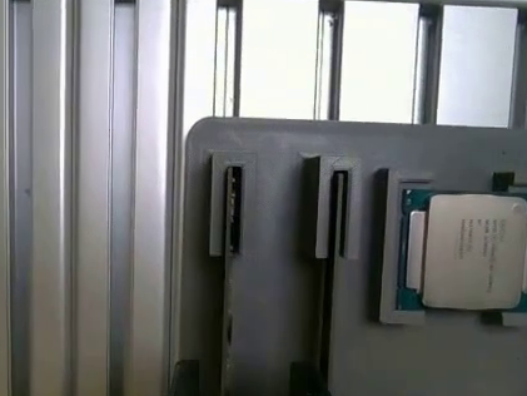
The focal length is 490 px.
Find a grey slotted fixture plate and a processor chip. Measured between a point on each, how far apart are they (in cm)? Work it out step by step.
Grey slotted fixture plate: pixel (511, 380), depth ≈ 19.6 cm
Processor chip: pixel (475, 241), depth ≈ 17.7 cm
Difference across the image ≈ 6.2 cm
Depth difference = 19.6 - 17.7 = 1.9 cm
Straight-line distance = sqrt(difference across the image^2 + depth difference^2) = sqrt(6.2^2 + 1.9^2) = 6.5 cm
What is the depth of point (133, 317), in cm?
19.8
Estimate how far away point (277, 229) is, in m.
0.189
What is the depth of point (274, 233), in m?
0.189
